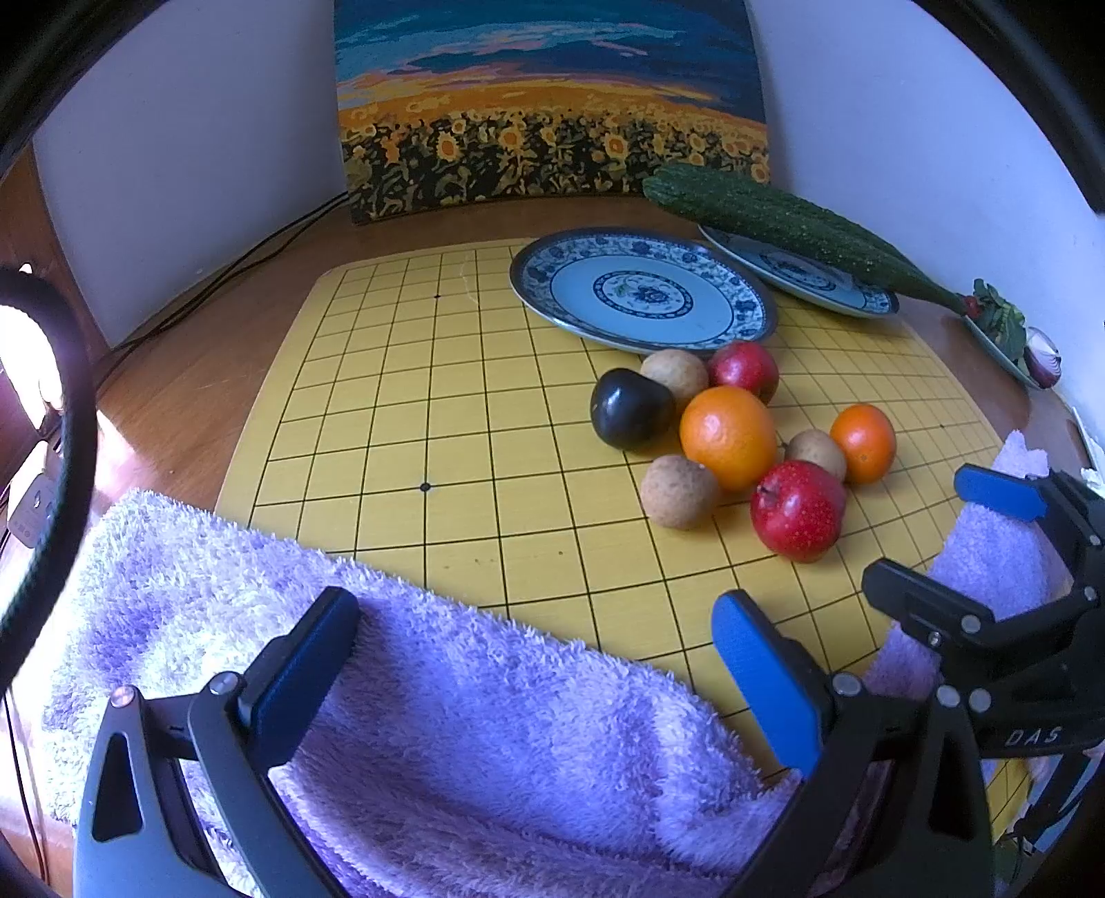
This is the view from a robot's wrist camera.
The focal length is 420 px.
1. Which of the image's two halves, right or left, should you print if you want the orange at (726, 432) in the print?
right
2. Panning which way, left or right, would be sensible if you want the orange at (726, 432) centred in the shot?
right
